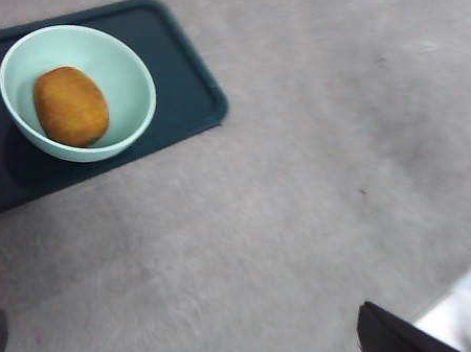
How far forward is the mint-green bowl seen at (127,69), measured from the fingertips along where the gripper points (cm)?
33.4 centimeters
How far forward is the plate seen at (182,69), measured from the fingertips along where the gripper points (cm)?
40.7 centimeters
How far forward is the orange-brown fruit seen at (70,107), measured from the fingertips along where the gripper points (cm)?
28.4 centimeters
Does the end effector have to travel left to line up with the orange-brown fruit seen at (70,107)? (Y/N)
Y
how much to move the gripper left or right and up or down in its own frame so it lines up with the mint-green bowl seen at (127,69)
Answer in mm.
52 millimeters left; 35 millimeters up
